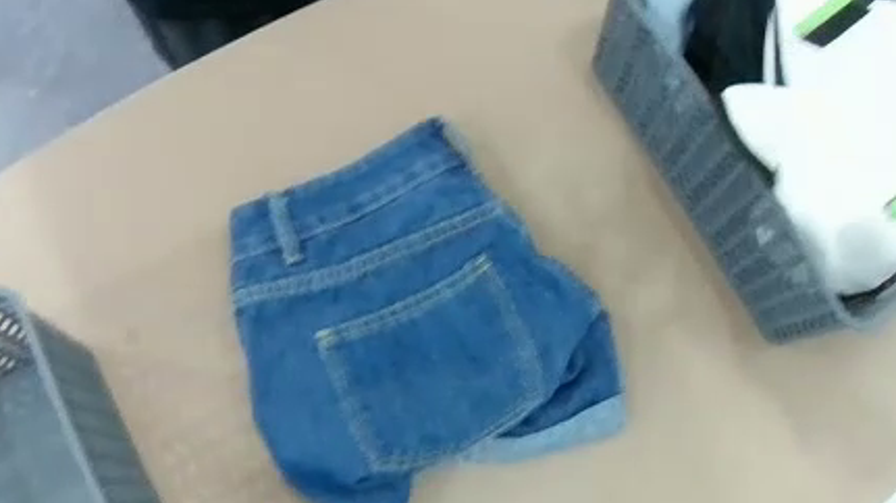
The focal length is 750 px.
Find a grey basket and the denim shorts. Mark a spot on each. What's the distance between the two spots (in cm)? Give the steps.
Grey basket: at (718, 186), depth ≈ 48.0 cm
Denim shorts: at (414, 337), depth ≈ 50.2 cm
Offset across the image ≈ 23.4 cm
Depth offset = 50.2 − 48.0 = 2.2 cm
Distance = √(offset across the image² + depth offset²) = √(23.4² + 2.2²) = 23.5 cm
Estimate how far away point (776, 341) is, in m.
0.517
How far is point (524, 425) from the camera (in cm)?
50.2
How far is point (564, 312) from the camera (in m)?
0.487
